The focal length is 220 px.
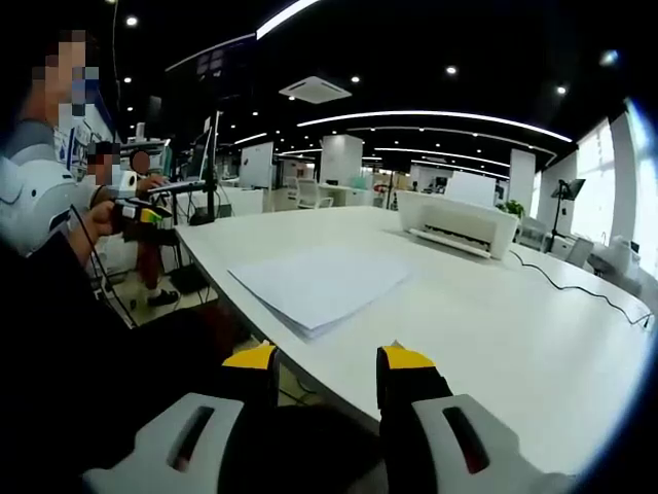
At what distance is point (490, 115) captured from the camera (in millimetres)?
2536

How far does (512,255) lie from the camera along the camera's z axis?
1.939ft

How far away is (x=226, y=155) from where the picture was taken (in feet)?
16.162

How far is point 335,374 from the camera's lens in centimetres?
16.8

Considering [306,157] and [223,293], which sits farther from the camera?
[306,157]

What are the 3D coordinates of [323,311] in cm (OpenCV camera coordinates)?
(-0.6, 7.5, 26.2)

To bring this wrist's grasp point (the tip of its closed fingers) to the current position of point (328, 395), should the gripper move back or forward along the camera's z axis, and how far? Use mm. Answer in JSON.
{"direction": "forward", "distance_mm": 26}

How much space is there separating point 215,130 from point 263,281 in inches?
32.34

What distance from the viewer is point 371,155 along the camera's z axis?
19.081ft

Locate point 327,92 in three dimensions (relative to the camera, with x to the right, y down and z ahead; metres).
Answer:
(-0.008, -2.643, 2.915)

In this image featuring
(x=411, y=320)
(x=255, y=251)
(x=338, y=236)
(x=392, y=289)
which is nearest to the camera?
(x=411, y=320)

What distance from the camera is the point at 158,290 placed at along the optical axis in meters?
1.287

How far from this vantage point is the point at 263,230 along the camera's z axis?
61.9 centimetres

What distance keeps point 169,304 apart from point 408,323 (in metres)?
1.742

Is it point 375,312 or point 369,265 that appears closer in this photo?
point 375,312

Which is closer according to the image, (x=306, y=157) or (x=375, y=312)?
(x=375, y=312)

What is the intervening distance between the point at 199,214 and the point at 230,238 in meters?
0.252

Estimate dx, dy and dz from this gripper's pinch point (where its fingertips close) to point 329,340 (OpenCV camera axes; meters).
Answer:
(-0.010, 0.038, 0.084)

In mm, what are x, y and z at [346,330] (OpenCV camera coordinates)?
(21, 89, 229)

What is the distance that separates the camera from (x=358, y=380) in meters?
0.162

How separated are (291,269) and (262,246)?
14.2 centimetres

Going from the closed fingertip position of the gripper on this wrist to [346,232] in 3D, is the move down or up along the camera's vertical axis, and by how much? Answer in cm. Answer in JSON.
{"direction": "up", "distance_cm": 11.3}

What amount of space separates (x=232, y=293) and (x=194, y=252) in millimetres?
212

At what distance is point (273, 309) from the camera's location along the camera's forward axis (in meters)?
0.258

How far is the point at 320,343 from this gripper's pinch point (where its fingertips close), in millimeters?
90

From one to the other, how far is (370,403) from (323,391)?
0.139 feet

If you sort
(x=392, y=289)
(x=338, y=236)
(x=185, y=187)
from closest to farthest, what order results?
(x=392, y=289), (x=338, y=236), (x=185, y=187)
